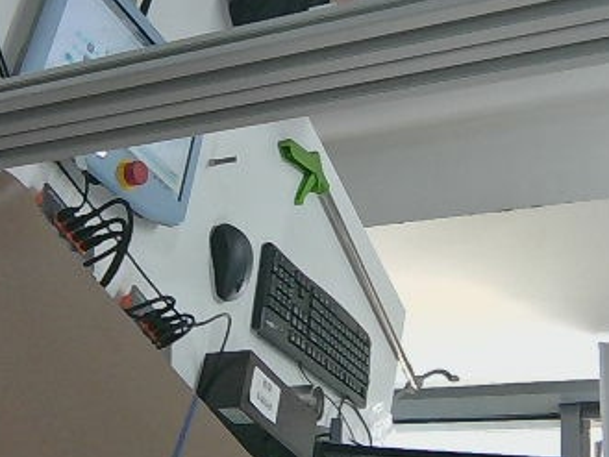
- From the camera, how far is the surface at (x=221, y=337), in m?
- Approximately 1.18 m.
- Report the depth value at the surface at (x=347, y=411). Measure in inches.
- The depth is 60 in.
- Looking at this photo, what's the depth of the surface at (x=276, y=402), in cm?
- That's 117 cm.
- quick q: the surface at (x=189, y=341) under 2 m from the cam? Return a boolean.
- true
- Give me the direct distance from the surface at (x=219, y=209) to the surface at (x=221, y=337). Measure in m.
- They're about 0.18 m apart.
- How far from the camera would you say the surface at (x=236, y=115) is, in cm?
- 56 cm from the camera.
